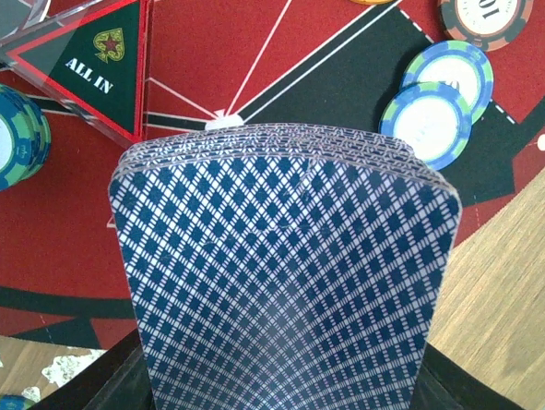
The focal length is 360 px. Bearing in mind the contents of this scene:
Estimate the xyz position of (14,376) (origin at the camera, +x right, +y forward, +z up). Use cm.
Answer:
(-12.4, 17.0, -8.2)

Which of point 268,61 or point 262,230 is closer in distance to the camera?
point 262,230

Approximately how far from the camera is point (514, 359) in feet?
0.634

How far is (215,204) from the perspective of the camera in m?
0.061

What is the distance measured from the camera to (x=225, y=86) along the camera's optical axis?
153 mm

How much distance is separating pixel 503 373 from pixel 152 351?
0.204 meters

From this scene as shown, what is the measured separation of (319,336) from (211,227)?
0.031 metres

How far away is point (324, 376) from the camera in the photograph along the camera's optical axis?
7.5 centimetres

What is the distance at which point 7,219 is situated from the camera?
0.155m

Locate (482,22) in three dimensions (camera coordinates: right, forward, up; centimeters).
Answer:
(8.8, 15.1, 7.6)

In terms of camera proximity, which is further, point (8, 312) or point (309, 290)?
point (8, 312)

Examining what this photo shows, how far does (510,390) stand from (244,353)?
19.7 centimetres

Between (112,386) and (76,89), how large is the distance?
0.408ft

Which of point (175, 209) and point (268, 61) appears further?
point (268, 61)

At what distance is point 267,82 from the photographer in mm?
154

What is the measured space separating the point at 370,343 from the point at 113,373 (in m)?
0.048

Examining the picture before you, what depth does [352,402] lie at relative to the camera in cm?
7.7

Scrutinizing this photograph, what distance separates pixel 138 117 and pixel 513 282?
19.7cm

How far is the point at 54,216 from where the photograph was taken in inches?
6.15

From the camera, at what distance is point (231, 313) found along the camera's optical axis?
0.227 ft

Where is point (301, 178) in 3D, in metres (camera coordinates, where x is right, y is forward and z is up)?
(0.005, 0.060, 0.004)
